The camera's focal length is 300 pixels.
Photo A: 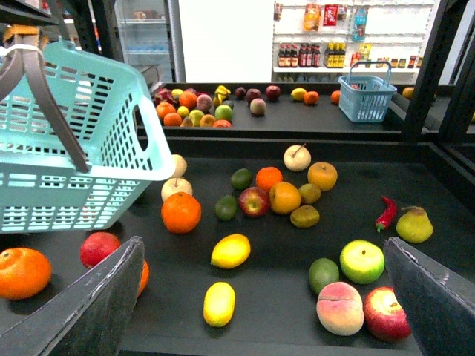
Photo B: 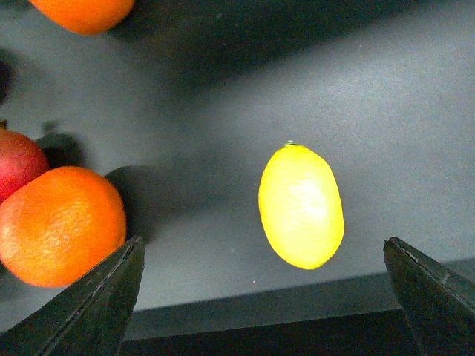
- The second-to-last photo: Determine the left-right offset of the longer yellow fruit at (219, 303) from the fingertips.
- 3.9 cm left
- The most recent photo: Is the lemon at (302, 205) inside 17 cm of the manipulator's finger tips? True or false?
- true
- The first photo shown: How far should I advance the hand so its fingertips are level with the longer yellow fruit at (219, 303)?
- 25.7 cm
